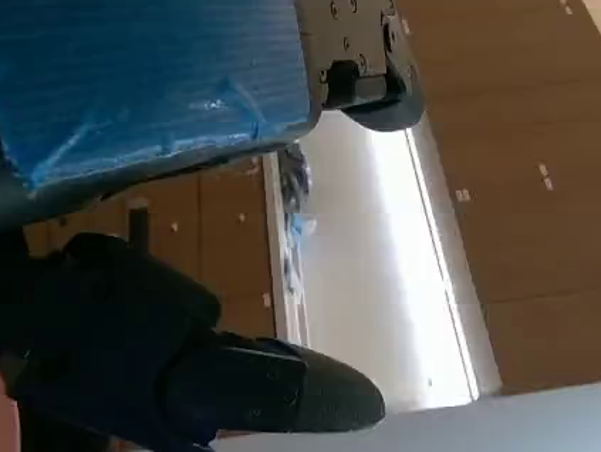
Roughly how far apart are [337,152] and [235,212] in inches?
26.66

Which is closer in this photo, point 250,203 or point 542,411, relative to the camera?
point 542,411

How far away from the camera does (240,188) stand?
2.228 meters

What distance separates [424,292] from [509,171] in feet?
1.886

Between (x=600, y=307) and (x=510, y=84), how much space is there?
1.045 meters

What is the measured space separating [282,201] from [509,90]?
1.071 m

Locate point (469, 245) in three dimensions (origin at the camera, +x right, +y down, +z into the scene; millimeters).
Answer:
(616, 70, 2001)

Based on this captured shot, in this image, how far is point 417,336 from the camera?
6.912 feet

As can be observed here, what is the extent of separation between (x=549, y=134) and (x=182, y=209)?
1484mm

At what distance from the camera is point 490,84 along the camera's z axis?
2.382m

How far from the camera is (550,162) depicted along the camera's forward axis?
2137 millimetres

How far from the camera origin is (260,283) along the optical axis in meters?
2.008

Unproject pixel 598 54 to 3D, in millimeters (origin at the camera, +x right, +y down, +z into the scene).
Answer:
(1297, -744, 2395)

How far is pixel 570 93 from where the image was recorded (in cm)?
230.4

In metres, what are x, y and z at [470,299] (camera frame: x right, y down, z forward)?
(0.614, 0.263, 1.964)

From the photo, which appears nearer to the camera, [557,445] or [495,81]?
[557,445]

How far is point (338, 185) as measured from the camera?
2.521m

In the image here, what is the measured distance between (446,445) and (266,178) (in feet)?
4.797

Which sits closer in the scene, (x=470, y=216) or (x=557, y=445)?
(x=557, y=445)

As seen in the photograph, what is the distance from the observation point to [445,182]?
85.00 inches

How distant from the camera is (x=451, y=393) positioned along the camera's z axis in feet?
6.458
